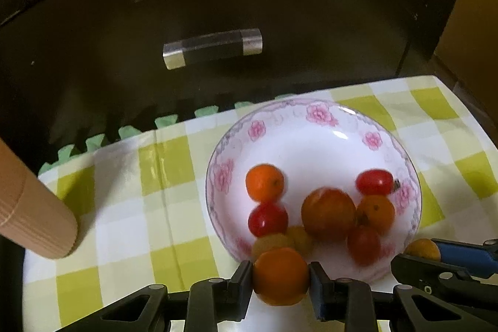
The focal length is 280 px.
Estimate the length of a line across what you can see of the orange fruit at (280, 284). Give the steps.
Physical size ≈ 3.1 cm
Edges: (280, 248), (280, 305)
Apparent size = 305 − 248 = 57 px
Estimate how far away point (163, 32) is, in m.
0.197
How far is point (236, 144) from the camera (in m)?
0.244
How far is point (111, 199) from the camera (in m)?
0.238
